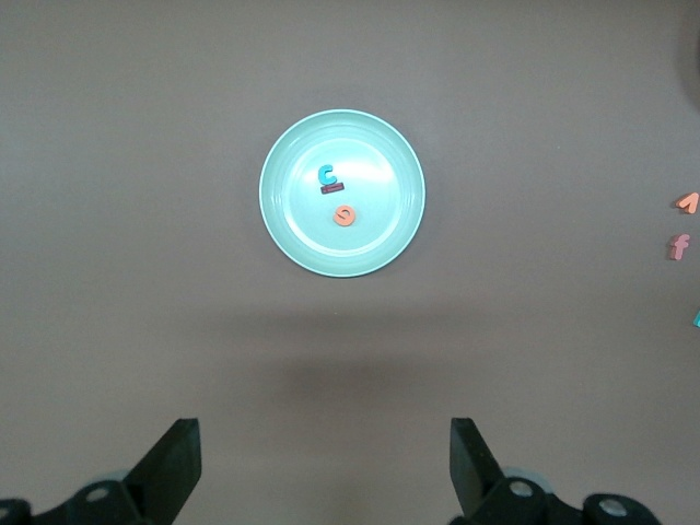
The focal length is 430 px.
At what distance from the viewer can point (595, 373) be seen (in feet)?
1.827

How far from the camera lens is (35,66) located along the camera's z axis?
511 mm

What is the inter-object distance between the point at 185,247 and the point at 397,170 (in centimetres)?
28.4

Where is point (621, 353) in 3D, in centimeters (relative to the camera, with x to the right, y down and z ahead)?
(35.4, 11.4, 55.4)

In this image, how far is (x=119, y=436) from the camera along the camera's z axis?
564mm

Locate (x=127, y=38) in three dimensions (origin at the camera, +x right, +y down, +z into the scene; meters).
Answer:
(-0.273, -0.276, 0.508)

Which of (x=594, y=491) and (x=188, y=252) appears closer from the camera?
(x=188, y=252)

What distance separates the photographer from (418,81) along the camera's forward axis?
20.25 inches

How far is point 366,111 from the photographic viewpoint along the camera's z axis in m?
0.518

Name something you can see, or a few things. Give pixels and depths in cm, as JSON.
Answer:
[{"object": "green plate", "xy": [287, 232], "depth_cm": 52.1}]

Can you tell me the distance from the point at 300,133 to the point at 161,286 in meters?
0.261

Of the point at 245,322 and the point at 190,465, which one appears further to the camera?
the point at 245,322

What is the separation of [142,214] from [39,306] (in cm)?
18.4

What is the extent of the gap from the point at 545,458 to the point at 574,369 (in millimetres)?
130

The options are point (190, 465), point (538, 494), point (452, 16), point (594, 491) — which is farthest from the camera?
point (594, 491)

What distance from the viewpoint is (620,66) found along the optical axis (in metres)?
0.512

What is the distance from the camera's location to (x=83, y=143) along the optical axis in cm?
52.1

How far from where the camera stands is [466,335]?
550 mm
